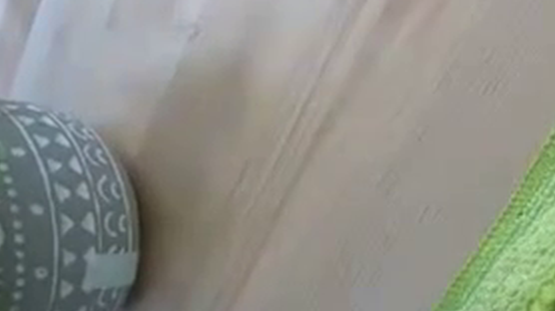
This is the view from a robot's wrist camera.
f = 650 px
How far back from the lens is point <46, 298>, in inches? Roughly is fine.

8in

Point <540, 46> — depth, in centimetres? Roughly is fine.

15cm

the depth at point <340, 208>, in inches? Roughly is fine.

7in

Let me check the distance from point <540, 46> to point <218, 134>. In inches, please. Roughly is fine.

4in

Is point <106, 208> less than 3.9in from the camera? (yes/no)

No

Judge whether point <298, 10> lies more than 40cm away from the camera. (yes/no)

No

